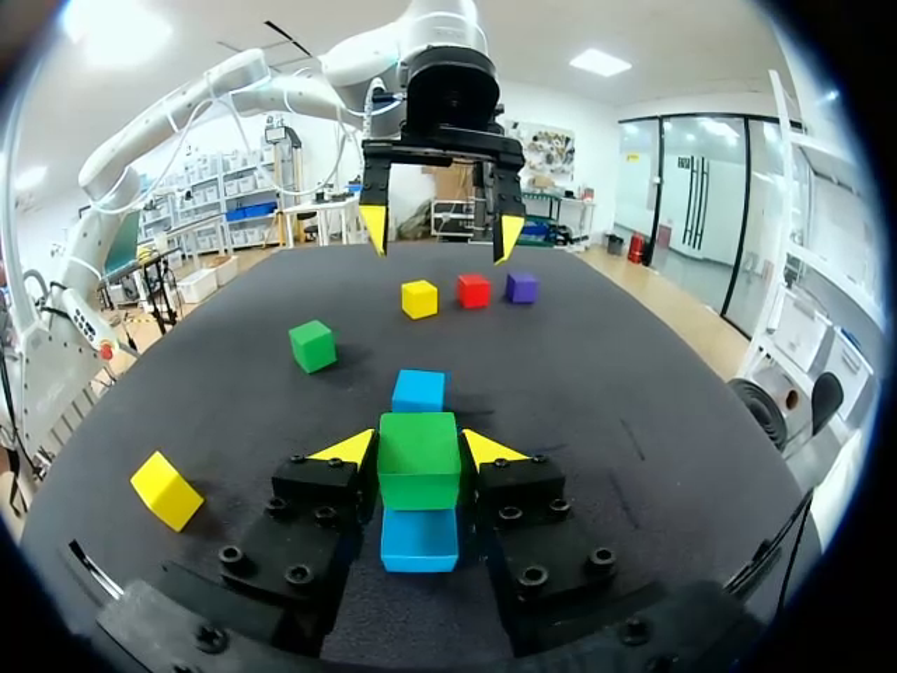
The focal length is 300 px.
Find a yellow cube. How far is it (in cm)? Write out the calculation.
Pixel: (418, 295)
Endpoints: (417, 281), (422, 317)
Size in pixels = sqrt((422 - 417)**2 + (317 - 281)**2) = 36 px
Actual size ~ 4.0 cm
Distance from the camera = focal length * actual size / size in pixels = 300 * 4.0 / 36 = 33.3 cm
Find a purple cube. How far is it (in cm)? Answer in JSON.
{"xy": [522, 290], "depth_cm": 35.4}
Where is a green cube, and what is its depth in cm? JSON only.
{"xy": [418, 459], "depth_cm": 9.3}
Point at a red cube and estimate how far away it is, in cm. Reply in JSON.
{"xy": [474, 288], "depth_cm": 33.8}
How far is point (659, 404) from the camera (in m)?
0.19
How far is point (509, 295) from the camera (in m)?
0.37
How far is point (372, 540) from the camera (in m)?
0.12
